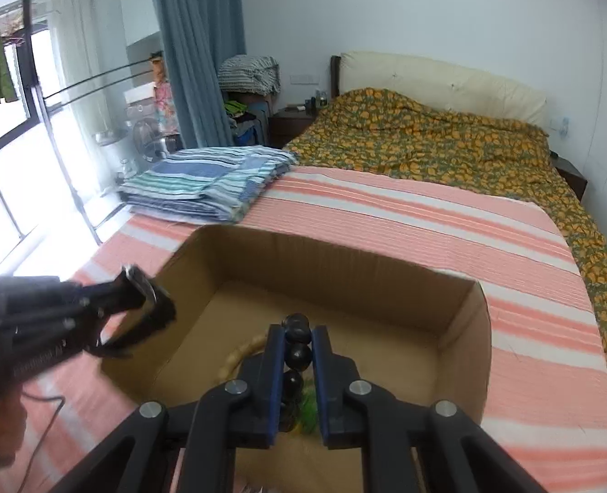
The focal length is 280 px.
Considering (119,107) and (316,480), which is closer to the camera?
(316,480)

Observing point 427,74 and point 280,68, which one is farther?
point 280,68

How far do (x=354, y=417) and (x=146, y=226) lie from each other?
517 millimetres

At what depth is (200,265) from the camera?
0.303m

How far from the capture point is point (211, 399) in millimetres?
66

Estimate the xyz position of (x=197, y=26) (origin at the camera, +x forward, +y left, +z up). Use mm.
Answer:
(1246, 643, 1377)

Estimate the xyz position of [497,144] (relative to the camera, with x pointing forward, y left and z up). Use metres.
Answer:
(1.381, -1.226, 0.659)

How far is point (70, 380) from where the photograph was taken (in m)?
0.230

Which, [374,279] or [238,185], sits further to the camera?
[238,185]

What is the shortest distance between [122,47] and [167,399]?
9.907 ft

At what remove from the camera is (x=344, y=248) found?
245 mm

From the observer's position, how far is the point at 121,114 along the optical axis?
7.053ft

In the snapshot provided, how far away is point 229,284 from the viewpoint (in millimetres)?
340

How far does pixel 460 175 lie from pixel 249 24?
2.095m

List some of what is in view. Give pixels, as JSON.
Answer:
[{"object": "dark bead bracelet", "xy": [297, 353]}, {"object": "pale bead ring", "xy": [240, 356]}]

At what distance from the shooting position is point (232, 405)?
6.6 cm

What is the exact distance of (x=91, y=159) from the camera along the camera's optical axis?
217.2cm

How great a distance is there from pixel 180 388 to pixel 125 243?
320mm
